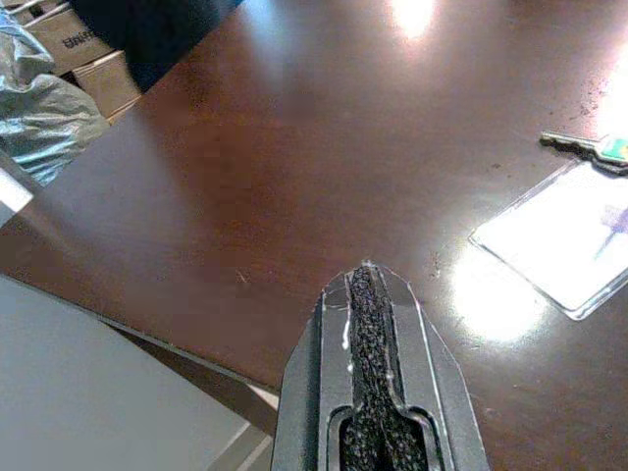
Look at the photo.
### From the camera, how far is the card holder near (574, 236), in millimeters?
around 186 millimeters

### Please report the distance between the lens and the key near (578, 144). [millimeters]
around 219 millimeters

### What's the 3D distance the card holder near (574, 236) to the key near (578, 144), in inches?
around 2.5 inches

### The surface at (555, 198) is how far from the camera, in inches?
around 7.9 inches

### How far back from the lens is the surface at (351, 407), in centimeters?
around 6.6 centimeters

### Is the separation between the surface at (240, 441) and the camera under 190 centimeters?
yes

